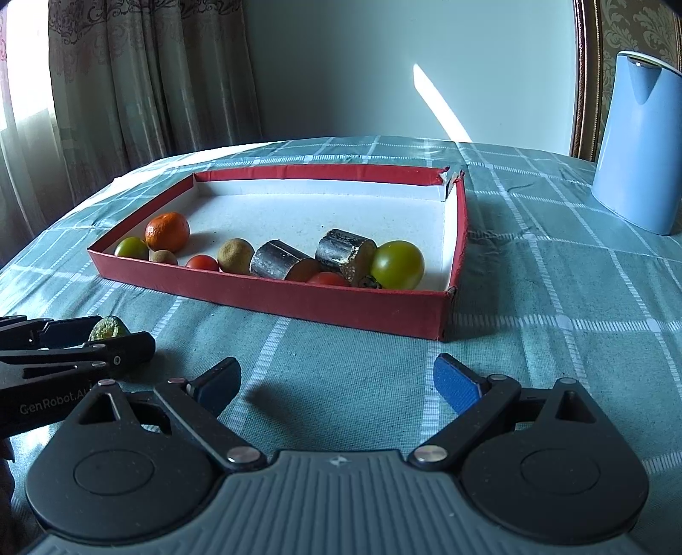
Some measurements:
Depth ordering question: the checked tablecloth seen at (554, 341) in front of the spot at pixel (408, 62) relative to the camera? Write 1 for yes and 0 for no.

1

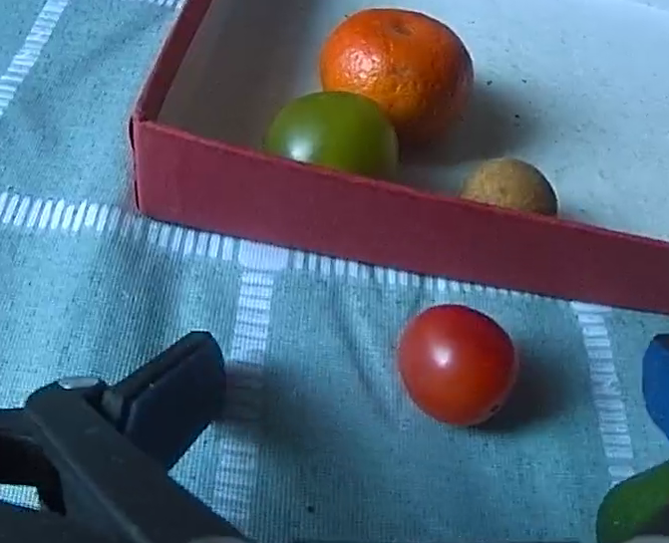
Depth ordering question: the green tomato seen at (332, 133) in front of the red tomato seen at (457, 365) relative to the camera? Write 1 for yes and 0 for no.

0

